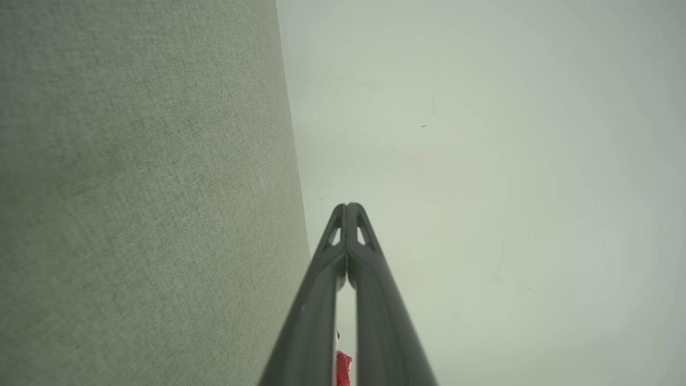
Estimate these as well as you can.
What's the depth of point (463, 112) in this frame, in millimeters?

450 mm.

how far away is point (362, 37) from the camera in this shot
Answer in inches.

16.8 in.

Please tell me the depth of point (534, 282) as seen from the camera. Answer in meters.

0.549 m.

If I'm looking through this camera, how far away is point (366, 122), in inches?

18.2 in.

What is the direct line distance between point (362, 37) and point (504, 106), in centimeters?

27.2 cm.

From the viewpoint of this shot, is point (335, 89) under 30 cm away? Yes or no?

No.

